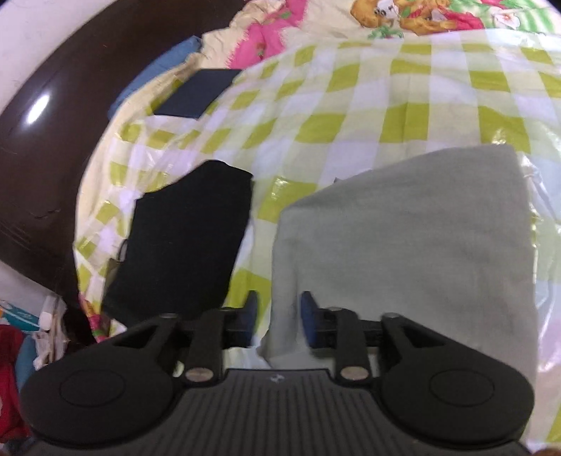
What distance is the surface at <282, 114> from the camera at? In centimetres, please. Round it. 37 cm
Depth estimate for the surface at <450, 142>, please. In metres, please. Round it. 0.20 m
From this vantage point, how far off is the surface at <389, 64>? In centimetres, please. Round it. 29 cm
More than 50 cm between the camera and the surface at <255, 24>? yes
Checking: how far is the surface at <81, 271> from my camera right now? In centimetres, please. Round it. 50 cm
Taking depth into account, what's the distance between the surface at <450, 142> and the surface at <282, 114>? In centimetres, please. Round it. 25 cm
